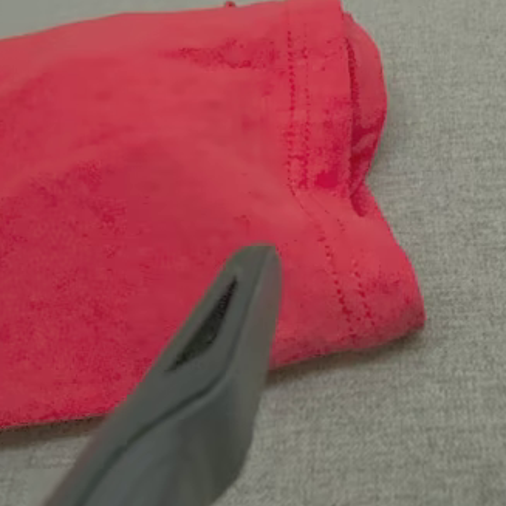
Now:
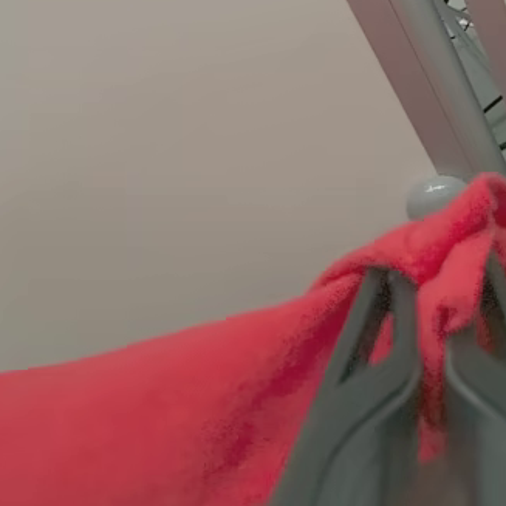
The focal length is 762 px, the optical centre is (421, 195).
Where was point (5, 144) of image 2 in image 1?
out of view
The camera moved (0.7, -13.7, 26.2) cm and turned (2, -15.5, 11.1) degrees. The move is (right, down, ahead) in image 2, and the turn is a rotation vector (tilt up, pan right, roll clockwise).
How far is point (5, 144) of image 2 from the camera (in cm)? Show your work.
Match in image 1: out of view, so can't triangulate
Estimated depth ≈ 43.3 cm
